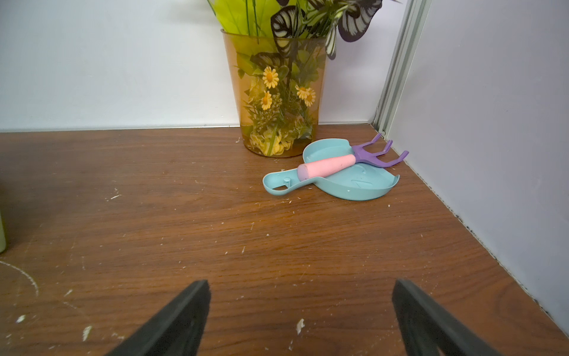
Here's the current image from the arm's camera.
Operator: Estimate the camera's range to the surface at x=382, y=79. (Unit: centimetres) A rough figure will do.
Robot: Around 47 cm.
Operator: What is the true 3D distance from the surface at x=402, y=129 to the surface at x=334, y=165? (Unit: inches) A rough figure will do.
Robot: Around 10 in.
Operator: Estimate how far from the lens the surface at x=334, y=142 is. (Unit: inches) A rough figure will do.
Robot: Around 15 in.
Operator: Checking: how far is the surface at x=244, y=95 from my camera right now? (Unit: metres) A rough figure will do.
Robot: Around 0.31 m.
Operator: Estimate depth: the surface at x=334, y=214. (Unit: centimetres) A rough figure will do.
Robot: Around 26 cm.
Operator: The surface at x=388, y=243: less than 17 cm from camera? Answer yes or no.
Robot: No.
